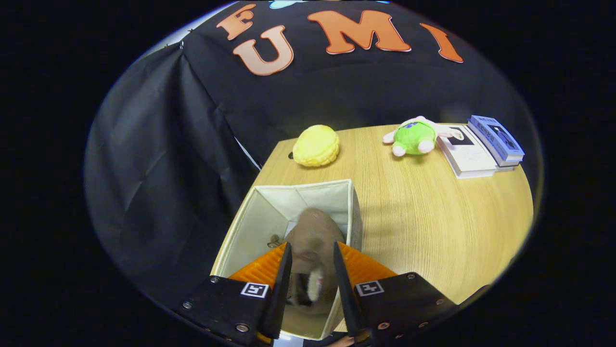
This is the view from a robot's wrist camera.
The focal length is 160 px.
Q1. Give the pixel coordinates of any storage box.
A1. (250, 226)

Q2. Find a pale wooden table. Give the pixel, then the depth in inches.
A2. (433, 212), 11.2 inches

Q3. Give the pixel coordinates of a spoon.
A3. I can't tell, because I don't see any spoon.

Q4. Find the distance between the green plush toy and the camera. In inches, please. Answer in a sentence.
A4. It's about 13.6 inches away.

Q5. To pick up the yellow plush bun-shaped toy, how wide is it across in inches? Tell me briefly.
A5. About 5.8 inches.

